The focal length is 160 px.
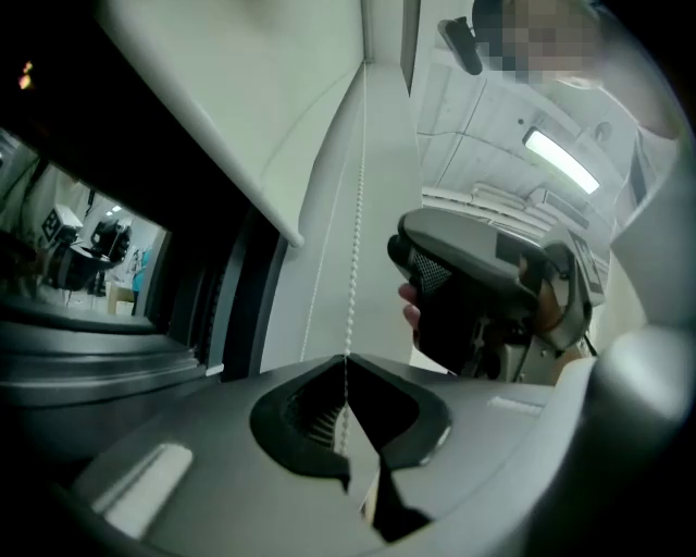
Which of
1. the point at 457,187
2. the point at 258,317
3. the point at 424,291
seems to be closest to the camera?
the point at 424,291

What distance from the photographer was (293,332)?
9.47 inches

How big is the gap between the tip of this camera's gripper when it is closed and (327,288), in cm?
14.9

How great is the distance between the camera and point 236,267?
0.695ft

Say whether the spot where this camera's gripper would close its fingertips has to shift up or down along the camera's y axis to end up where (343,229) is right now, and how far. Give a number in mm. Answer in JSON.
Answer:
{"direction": "up", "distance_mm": 135}

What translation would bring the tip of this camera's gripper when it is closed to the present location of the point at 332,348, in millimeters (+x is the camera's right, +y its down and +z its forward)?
(-28, 52, 119)

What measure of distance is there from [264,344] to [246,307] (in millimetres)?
69

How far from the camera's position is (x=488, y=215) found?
1610 millimetres

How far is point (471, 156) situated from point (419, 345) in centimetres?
219.5

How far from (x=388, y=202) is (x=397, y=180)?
6.2 cm

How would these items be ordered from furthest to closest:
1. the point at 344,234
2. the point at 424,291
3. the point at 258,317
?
the point at 344,234 > the point at 258,317 > the point at 424,291

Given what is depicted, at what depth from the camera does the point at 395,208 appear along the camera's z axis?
10.67 inches

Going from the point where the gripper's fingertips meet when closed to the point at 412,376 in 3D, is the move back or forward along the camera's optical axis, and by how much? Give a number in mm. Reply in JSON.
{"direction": "back", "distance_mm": 43}

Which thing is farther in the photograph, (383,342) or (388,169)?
(388,169)

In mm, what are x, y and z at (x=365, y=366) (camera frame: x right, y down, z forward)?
(11, 50, 84)

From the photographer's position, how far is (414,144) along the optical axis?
308 millimetres

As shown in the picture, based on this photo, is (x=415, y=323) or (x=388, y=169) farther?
(x=388, y=169)

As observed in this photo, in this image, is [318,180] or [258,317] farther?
[318,180]

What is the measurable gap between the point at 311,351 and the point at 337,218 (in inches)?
8.84

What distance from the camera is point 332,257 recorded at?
0.262m

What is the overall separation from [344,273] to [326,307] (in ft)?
0.191

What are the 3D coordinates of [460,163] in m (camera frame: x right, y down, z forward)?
(1.295, -1.279, 1.410)

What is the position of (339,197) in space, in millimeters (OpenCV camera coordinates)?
(-11, -149, 289)

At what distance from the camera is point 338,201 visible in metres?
0.287

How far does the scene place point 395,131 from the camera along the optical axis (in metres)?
0.326

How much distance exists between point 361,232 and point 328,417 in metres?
0.248

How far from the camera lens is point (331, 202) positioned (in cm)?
28.8
